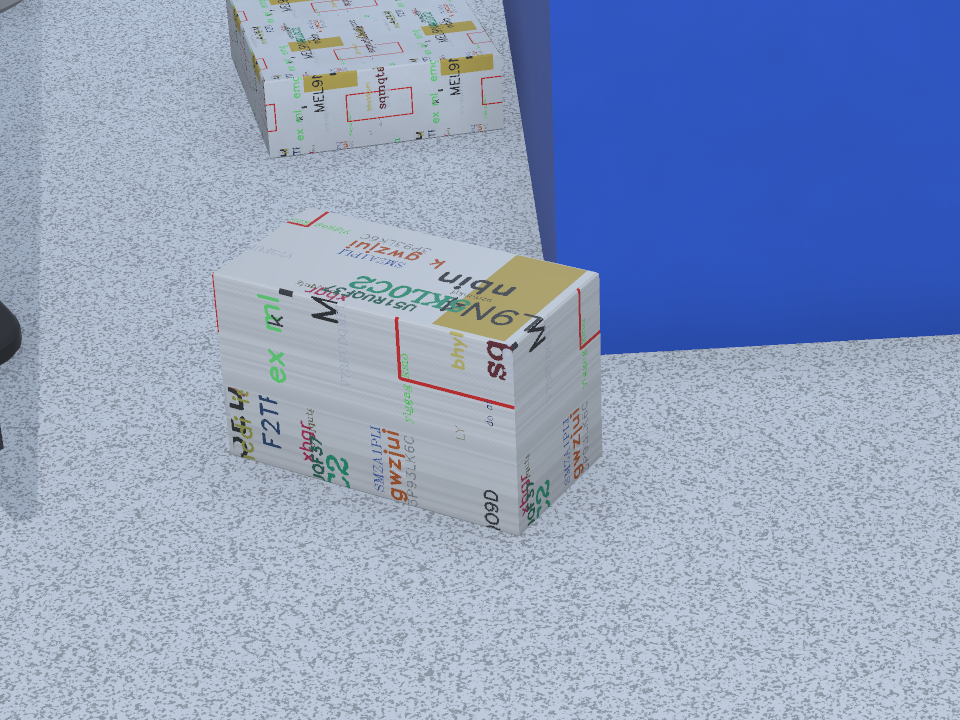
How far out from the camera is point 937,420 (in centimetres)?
93.7

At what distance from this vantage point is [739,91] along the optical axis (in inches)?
37.01

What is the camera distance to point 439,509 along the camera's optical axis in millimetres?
891

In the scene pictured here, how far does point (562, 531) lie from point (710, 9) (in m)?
0.202

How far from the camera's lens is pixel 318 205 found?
1124 mm

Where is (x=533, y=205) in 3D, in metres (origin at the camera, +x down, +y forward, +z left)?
(-0.069, 1.115, -0.024)

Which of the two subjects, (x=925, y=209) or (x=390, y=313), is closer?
(x=390, y=313)

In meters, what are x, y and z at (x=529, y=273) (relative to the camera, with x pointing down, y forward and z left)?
(-0.031, 0.887, -0.018)

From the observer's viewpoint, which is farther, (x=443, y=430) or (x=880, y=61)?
(x=880, y=61)

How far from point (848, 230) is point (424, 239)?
172 mm

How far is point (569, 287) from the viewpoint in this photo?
877 millimetres

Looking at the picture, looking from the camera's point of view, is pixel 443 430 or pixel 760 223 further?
pixel 760 223

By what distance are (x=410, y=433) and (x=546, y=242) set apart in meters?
0.179

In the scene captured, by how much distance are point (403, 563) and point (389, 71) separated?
36.0 centimetres

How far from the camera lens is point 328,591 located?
853 mm

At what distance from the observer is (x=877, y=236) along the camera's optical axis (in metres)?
0.972

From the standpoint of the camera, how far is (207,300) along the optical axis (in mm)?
1046
